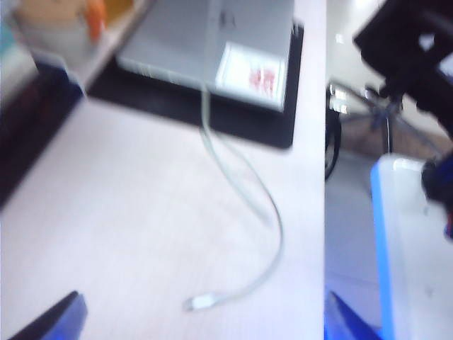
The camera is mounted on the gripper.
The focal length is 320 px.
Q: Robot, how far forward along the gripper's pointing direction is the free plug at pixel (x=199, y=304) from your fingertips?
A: 5.2 inches ahead.
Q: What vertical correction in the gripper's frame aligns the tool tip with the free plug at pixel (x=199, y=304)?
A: Go 6.6 inches down.
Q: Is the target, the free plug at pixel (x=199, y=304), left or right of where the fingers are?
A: Left, judging by the image.
